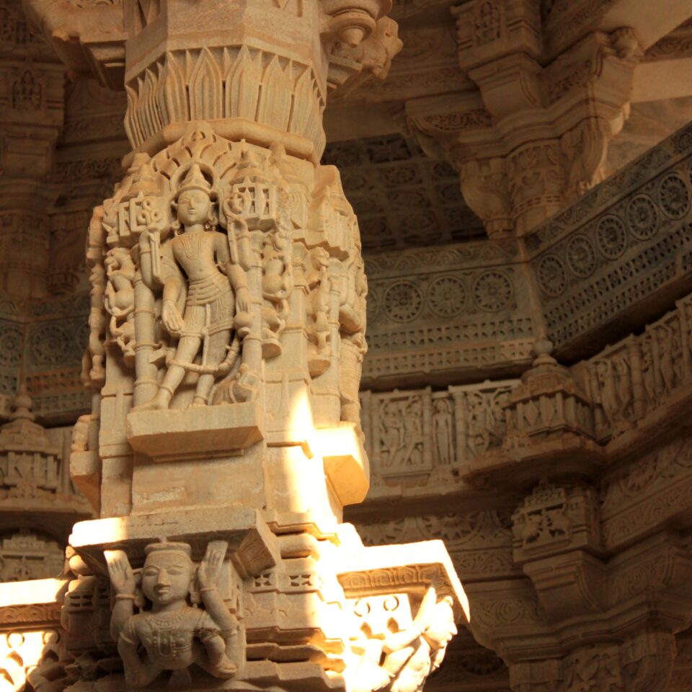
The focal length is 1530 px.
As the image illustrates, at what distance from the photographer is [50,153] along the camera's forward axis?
14.6 metres

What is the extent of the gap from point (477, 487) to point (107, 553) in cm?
573

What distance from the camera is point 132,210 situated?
7.85 metres

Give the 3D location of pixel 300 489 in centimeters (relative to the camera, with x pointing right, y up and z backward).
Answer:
(-22, -70, -743)

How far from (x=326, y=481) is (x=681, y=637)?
703 cm

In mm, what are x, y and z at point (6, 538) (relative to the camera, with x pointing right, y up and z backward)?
(-2828, -1602, -12797)

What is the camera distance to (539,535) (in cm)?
1177

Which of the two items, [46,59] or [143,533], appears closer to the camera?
[143,533]

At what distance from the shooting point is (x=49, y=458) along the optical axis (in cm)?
1301

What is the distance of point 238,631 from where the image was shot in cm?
681

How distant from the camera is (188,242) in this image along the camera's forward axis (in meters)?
7.74

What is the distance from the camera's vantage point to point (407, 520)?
12.5 metres

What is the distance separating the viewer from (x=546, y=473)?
11898 millimetres

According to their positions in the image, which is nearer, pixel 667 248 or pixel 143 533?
pixel 143 533

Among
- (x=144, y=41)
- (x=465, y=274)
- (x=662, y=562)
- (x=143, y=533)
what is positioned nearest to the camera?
(x=143, y=533)

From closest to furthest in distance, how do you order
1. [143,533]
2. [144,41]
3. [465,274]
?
[143,533]
[144,41]
[465,274]

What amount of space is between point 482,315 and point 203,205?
18.4 ft

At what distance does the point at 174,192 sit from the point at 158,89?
31.2 inches

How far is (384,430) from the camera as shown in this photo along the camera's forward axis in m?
12.7

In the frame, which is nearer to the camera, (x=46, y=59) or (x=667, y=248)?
(x=667, y=248)

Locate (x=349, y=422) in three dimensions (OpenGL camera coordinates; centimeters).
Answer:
(2, -39, -786)

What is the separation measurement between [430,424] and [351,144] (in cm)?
490

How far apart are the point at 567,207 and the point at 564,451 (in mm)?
2270
